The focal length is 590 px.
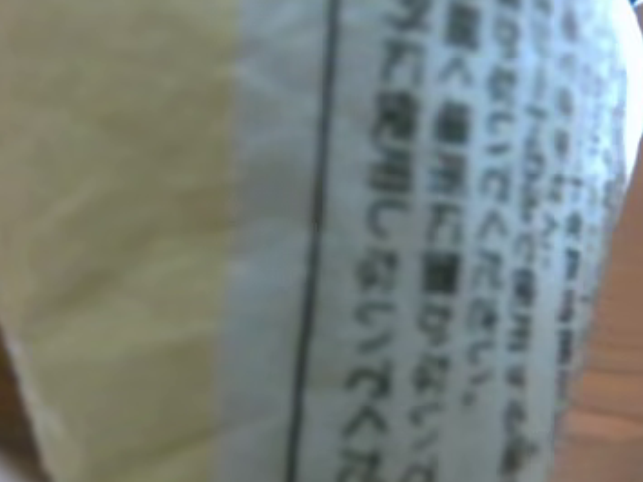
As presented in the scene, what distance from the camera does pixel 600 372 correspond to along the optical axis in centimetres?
36.2

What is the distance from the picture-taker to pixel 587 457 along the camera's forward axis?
1.231 ft

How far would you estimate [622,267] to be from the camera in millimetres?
355

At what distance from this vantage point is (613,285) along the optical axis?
35.1 centimetres

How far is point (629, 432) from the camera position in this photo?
410 mm
